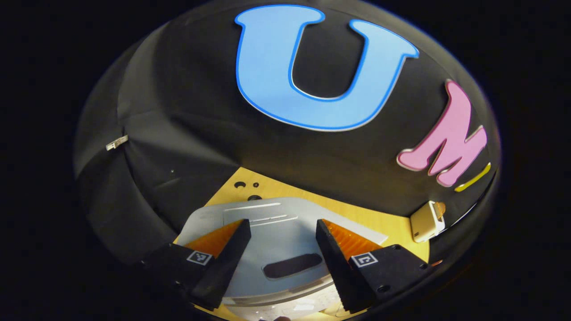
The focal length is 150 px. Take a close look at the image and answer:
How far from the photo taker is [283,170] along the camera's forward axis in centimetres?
47.2

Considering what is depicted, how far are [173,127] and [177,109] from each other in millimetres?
97

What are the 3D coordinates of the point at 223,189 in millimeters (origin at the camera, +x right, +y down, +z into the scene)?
(-251, 115, 530)

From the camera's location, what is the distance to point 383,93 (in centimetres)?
18.3

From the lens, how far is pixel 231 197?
505mm

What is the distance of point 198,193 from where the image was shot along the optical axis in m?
0.64

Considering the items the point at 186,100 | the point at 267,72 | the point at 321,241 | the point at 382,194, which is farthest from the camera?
the point at 382,194

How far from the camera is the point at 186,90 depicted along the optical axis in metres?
0.28

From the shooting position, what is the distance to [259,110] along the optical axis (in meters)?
0.29

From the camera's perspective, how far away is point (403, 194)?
37.3 centimetres

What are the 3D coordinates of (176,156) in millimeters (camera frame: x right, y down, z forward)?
(-455, -40, 471)

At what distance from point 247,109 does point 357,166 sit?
0.32 meters

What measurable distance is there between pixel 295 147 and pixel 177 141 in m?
0.46

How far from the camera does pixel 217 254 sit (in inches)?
3.12

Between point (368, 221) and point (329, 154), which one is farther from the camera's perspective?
point (368, 221)

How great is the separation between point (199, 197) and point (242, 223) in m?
0.67
